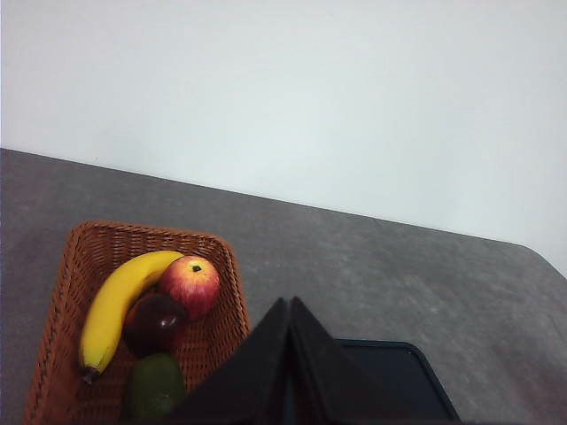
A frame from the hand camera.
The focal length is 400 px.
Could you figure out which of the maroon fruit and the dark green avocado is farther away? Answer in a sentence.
In terms of distance to the camera, between the maroon fruit and the dark green avocado the larger belongs to the maroon fruit.
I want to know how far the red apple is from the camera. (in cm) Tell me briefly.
The red apple is at a depth of 45.4cm.
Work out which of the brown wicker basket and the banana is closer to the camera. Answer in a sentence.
The brown wicker basket and the banana differ in depth, and the closer of them is the banana.
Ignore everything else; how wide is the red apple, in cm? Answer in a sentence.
From the image, the width of the red apple is estimated at 6.8cm.
